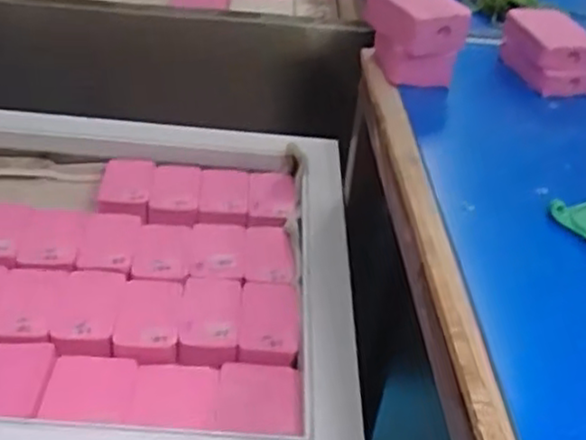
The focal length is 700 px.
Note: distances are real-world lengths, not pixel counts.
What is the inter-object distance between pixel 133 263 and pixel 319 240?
0.156 m

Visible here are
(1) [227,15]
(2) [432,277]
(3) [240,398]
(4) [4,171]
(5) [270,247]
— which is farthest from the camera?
(1) [227,15]

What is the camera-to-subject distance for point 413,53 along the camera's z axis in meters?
0.484

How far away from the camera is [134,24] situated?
32.67 inches

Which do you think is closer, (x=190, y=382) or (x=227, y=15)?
(x=190, y=382)

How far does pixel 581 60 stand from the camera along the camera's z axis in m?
0.496

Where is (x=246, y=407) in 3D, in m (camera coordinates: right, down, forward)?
(-0.033, 0.130, 0.491)

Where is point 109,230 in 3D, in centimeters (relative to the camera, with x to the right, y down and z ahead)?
(-15.8, 0.9, 60.3)

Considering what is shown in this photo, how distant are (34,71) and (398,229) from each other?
69.6cm

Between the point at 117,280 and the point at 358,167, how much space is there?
0.226 m

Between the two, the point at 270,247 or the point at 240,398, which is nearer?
the point at 240,398

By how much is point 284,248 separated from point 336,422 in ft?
0.631

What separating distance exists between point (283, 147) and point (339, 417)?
326 millimetres

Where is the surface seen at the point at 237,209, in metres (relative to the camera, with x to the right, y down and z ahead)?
(-0.052, -0.010, 0.648)

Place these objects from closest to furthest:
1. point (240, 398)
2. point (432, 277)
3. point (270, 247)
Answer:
point (432, 277), point (240, 398), point (270, 247)

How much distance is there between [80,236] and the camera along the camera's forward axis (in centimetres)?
59.6

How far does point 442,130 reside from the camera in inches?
18.36

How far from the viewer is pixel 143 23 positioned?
82.4 centimetres

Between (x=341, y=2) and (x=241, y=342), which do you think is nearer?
(x=241, y=342)

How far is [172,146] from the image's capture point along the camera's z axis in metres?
0.706

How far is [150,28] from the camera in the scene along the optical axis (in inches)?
32.70

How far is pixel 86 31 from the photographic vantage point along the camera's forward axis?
851 mm

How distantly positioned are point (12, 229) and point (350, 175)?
296 millimetres
